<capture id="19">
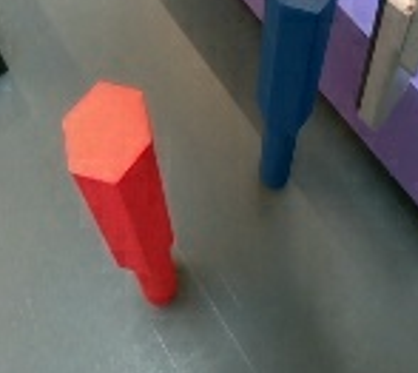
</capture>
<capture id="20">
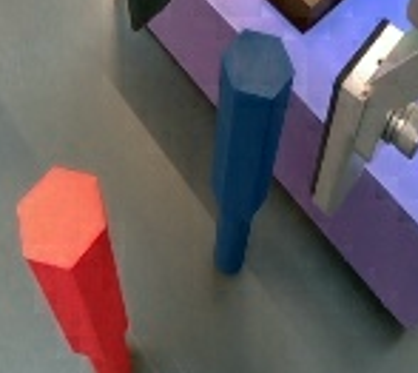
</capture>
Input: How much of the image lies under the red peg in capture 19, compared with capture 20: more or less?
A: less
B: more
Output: B
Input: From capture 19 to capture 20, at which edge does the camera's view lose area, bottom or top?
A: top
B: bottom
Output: B
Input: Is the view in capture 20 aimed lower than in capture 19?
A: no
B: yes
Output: A
